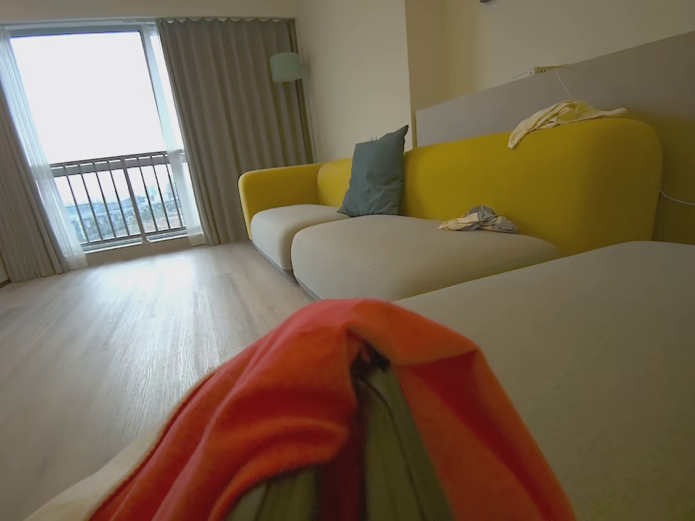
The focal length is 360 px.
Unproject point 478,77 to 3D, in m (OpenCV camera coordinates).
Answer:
(0.695, -0.970, 1.900)

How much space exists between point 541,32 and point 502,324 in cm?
158.7

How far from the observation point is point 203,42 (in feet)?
9.915

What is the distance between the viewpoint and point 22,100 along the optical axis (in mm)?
2601

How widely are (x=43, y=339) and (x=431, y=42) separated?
2.547 metres

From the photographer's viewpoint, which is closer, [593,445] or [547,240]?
[593,445]

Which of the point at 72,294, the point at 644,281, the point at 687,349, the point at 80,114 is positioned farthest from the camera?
the point at 80,114

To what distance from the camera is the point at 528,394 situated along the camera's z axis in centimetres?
37.8

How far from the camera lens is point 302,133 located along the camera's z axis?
3548 millimetres

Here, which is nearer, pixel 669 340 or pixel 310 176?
pixel 669 340

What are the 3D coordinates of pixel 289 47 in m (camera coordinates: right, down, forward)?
(-0.541, -2.014, 3.344)

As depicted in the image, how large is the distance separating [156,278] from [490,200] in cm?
217.0

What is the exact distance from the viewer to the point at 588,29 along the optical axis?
4.443ft

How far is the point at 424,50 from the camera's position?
2.035 m

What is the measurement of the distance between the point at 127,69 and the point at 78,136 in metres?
0.700

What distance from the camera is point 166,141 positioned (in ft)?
10.272

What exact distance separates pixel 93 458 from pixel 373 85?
2.380 meters

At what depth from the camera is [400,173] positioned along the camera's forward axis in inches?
67.71

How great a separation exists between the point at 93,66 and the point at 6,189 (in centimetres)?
120.2

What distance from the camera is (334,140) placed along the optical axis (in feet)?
10.147

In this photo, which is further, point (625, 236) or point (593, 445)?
point (625, 236)

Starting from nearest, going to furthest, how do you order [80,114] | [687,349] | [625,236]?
[687,349]
[625,236]
[80,114]

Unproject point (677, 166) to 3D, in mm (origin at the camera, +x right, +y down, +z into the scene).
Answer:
(902, -258, 963)
